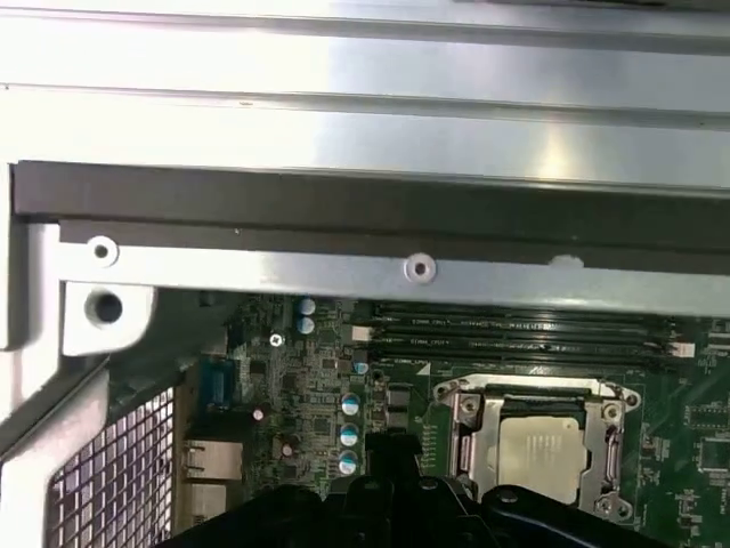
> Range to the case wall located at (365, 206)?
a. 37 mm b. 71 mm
b
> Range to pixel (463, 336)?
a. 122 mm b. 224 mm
b
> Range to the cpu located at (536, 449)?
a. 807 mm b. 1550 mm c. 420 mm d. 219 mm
d
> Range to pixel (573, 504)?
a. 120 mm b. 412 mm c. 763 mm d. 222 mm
d
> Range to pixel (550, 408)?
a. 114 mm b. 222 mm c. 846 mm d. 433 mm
b
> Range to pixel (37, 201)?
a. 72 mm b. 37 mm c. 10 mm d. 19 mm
a
